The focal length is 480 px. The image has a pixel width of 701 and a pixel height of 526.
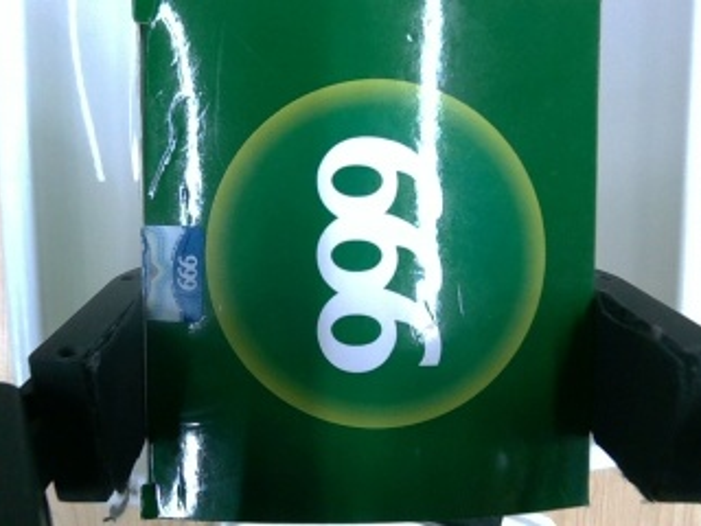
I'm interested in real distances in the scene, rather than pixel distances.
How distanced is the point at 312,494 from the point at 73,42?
0.785ft

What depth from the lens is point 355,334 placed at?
6.7 cm

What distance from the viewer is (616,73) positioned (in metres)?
0.27

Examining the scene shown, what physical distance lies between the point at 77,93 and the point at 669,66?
0.31 metres

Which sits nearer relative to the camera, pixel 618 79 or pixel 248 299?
pixel 248 299

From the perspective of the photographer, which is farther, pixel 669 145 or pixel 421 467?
pixel 669 145

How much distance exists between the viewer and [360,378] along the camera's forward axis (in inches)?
2.68

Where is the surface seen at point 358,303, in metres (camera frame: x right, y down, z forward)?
(0.001, 0.006, 0.067)

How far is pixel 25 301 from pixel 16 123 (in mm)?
85

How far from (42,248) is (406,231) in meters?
0.22

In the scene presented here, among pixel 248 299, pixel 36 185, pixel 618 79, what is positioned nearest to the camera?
pixel 248 299

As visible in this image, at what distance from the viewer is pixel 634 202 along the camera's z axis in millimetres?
275

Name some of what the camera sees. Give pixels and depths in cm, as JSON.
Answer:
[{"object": "carton", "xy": [366, 253], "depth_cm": 6.7}]

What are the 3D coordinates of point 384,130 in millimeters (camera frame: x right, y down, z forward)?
(5, -18, 66)

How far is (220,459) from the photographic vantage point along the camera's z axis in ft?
0.22

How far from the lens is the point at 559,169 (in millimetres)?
70

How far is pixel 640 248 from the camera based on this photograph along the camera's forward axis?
0.28 m

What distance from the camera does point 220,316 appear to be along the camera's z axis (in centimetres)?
6.6
